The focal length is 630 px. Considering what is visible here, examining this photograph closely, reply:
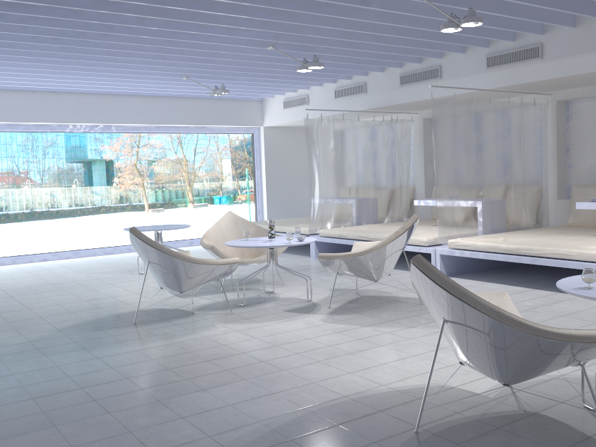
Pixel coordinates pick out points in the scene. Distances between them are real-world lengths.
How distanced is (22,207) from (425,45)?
7263mm

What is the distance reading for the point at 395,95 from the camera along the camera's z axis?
8327mm

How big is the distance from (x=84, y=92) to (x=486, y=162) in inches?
232

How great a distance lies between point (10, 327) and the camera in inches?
198

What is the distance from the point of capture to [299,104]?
33.2 feet

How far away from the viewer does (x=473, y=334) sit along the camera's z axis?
8.39ft

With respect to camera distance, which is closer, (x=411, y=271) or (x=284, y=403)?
(x=411, y=271)

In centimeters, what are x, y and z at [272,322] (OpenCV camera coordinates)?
(-19, 75, 482)

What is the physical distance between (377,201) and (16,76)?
16.3 feet

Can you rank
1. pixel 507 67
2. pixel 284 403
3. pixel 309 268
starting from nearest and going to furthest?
pixel 284 403
pixel 507 67
pixel 309 268

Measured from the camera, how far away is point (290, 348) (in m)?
4.07

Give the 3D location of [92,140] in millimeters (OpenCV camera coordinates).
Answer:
(-3641, -1478, 11239)

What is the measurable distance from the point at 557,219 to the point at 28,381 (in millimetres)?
6197

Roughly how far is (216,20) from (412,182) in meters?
5.14

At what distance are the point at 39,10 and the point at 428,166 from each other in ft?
19.6

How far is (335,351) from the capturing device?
396 centimetres

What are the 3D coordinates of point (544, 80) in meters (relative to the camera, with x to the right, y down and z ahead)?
(2.58, -1.49, 6.56)

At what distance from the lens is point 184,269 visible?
16.1 ft

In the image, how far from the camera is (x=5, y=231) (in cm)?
1051

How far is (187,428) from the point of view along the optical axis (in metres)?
2.84

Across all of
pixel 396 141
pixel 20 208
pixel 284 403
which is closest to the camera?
pixel 284 403

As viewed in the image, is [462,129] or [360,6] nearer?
[360,6]

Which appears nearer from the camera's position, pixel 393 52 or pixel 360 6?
pixel 360 6
